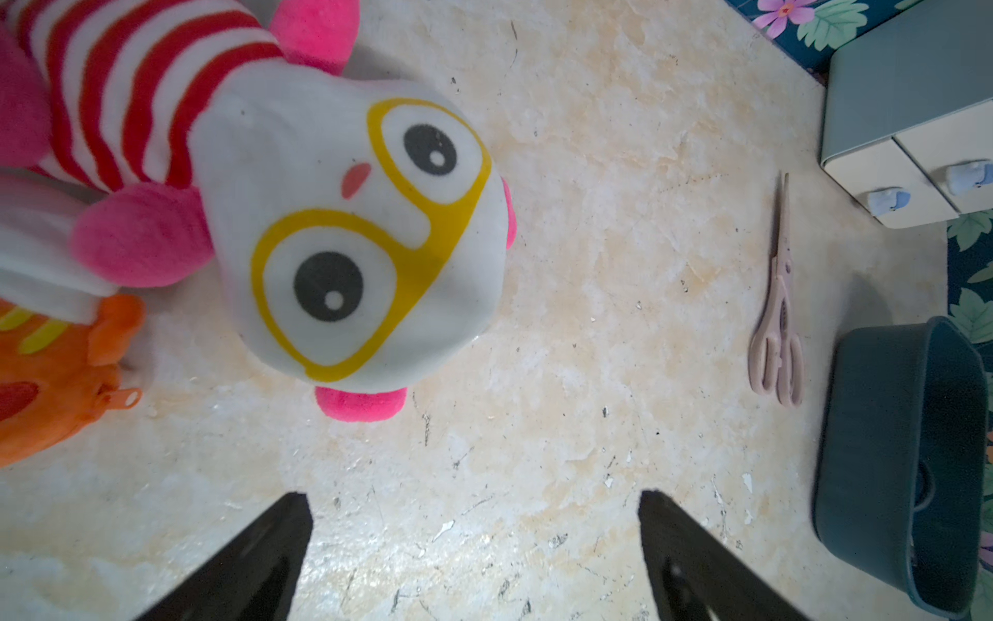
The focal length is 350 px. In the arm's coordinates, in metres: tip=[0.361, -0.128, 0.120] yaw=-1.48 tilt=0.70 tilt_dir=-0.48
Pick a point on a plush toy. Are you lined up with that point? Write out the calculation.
Plush toy: pixel (336, 184)
Where the gripper would land if lowered vertically: (402, 431)
Gap right in the image: about -0.039 m
Gap up in the image: about 0.089 m
Image right, in the arm's axes = (cos(yaw), sin(yaw)) = (cos(-1.48), sin(-1.48)) = (0.091, -0.996)
Image up, in the arm's axes = (-sin(yaw), cos(yaw)) = (0.996, 0.091)
Move = gap right * image right + gap up * image up = -0.039 * (0.091, -0.996) + 0.089 * (0.996, 0.091) = (0.085, 0.047) m
New position = tip + move = (0.361, -0.128) + (0.085, 0.047) = (0.446, -0.081) m
Length of the move = sqrt(0.085^2 + 0.047^2) = 0.097 m
Lined up (within 0.02 m)? 0.097 >= 0.02, so no
